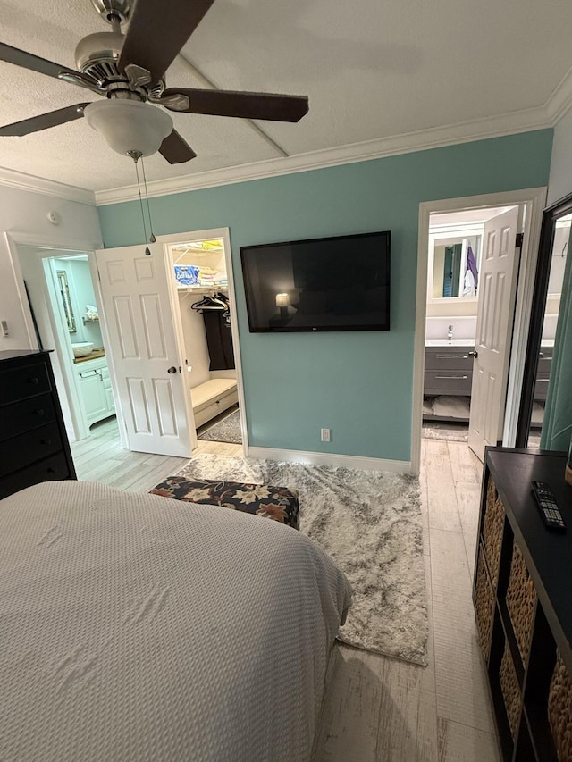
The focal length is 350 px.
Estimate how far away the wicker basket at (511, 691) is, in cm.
114.4
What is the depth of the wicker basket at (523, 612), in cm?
107.9
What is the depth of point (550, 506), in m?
1.107
